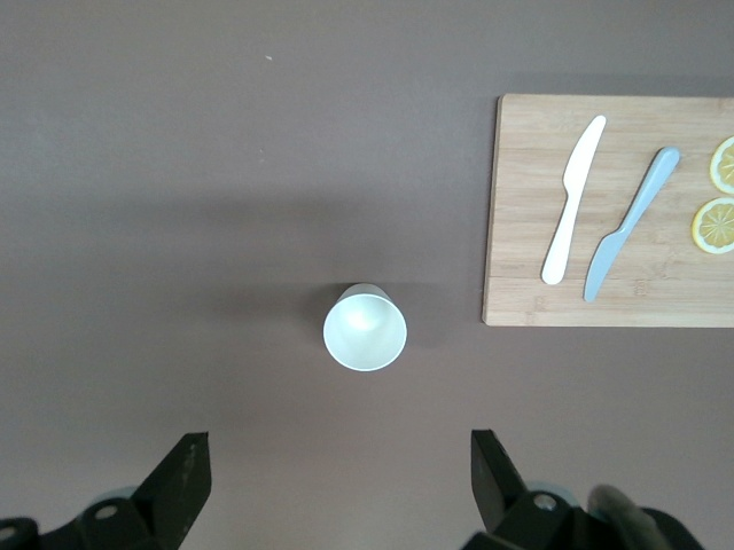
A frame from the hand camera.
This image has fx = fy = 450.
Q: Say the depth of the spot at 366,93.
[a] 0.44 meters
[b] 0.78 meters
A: a
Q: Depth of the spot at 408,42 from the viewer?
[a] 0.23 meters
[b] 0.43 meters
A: b
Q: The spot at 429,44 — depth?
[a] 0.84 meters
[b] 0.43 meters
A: b
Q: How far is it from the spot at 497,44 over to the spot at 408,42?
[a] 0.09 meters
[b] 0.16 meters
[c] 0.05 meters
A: a
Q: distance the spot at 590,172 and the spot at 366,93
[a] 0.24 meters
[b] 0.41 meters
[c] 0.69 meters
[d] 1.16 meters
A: a
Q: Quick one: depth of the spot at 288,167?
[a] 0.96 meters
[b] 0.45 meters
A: b
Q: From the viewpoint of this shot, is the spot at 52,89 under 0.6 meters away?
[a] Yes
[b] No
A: a
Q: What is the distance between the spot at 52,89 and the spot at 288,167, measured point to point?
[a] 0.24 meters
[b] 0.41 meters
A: a
